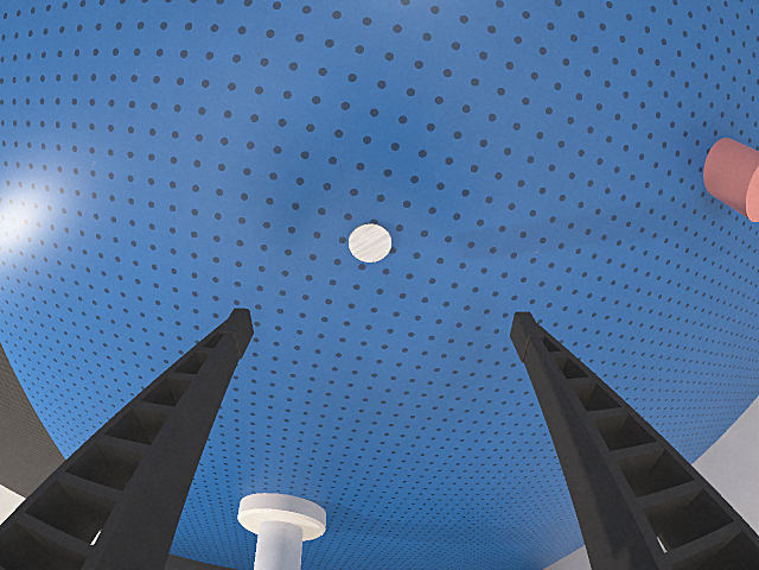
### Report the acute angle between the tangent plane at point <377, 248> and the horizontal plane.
0°

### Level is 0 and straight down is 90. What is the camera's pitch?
56°

